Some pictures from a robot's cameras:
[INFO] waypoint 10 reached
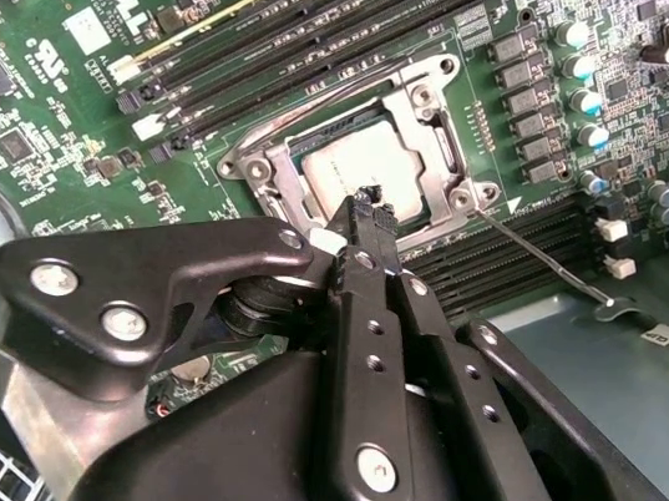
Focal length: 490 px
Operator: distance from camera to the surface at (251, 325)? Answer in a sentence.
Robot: The surface at (251, 325) sits 112 mm from the camera.
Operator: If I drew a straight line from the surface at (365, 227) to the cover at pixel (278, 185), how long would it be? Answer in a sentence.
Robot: The vector from the surface at (365, 227) to the cover at pixel (278, 185) has a length of 63 mm.
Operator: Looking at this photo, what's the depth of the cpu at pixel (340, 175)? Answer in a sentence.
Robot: Seen from the camera, the cpu at pixel (340, 175) lies at a depth of 197 mm.
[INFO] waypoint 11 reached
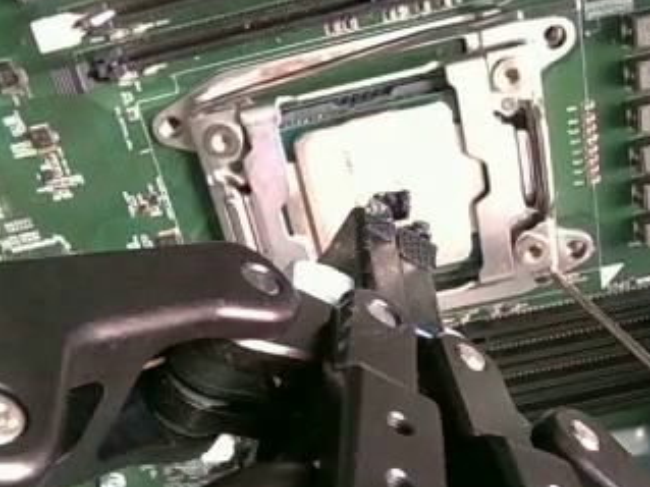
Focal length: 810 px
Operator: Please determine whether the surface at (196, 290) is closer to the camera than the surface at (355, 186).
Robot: Yes
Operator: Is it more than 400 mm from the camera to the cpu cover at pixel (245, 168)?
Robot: No
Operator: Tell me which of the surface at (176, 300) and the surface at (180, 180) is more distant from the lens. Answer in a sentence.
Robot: From the camera's viewpoint, the farther of the surface at (176, 300) and the surface at (180, 180) is the surface at (180, 180).
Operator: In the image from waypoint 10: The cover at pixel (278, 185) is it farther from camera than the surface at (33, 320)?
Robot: Yes
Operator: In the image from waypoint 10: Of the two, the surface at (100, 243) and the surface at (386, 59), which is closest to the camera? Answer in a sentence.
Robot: Of the surface at (100, 243) and the surface at (386, 59), the one in front from the camera's view is the surface at (100, 243).
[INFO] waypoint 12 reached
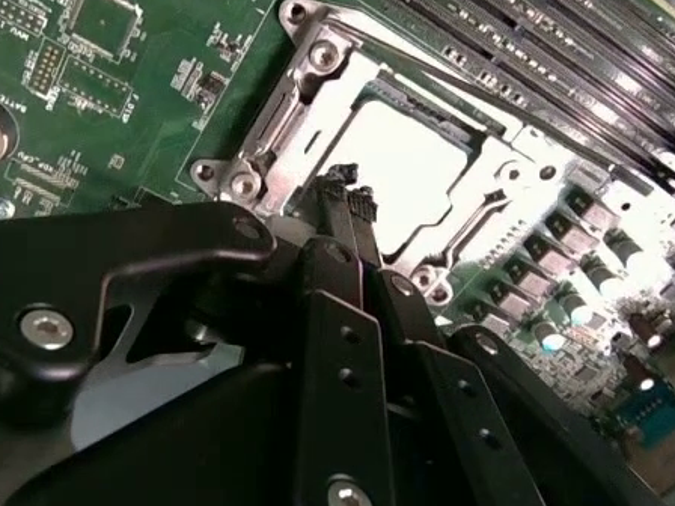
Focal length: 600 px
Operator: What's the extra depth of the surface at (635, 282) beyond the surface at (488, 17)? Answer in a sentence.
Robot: From the camera, the surface at (635, 282) is more distant than the surface at (488, 17) by 56 mm.
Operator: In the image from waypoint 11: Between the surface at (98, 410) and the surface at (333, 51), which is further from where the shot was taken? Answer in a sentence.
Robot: From the camera's viewpoint, the farther of the surface at (333, 51) and the surface at (98, 410) is the surface at (333, 51).
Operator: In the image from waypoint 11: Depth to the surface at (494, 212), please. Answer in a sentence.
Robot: The z-distance from the camera to the surface at (494, 212) is 202 mm.
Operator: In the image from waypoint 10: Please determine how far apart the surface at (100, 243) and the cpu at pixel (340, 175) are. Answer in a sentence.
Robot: Measured point to point, the surface at (100, 243) and the cpu at pixel (340, 175) are 126 mm apart.
